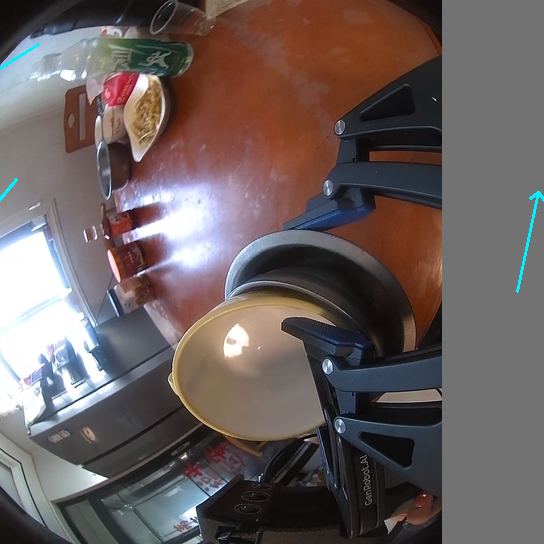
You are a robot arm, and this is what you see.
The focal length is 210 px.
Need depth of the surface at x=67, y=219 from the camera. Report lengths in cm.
Roughly 97.0 cm.
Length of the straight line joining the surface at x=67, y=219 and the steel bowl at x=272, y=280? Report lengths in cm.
Roughly 139.8 cm.
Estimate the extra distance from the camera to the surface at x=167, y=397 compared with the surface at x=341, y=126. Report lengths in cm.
Roughly 100.2 cm.
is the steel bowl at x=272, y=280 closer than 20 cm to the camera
Yes.
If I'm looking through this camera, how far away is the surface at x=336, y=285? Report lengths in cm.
Roughly 10.2 cm.
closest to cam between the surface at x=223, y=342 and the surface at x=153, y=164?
The surface at x=223, y=342.
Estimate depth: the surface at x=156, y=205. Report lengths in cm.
Roughly 40.5 cm.
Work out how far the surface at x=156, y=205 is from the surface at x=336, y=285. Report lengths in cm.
Roughly 40.2 cm.
